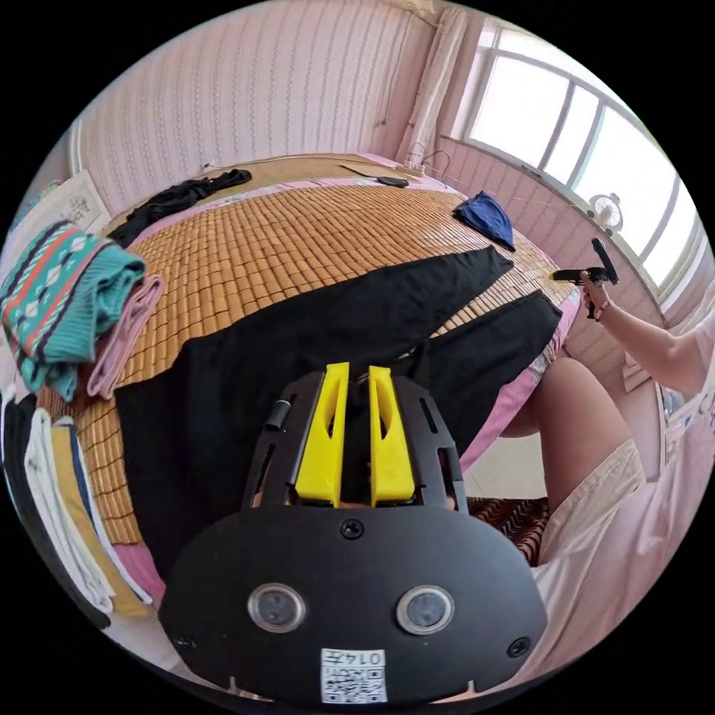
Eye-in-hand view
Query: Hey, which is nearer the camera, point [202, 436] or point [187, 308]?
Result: Point [202, 436]
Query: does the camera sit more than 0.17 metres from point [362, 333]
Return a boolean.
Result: True
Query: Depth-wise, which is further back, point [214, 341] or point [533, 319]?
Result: Point [533, 319]
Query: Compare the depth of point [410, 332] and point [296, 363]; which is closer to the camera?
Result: Point [296, 363]
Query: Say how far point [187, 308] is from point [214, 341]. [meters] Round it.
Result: Around 0.14 metres
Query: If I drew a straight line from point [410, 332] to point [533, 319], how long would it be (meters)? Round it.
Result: Around 0.38 metres
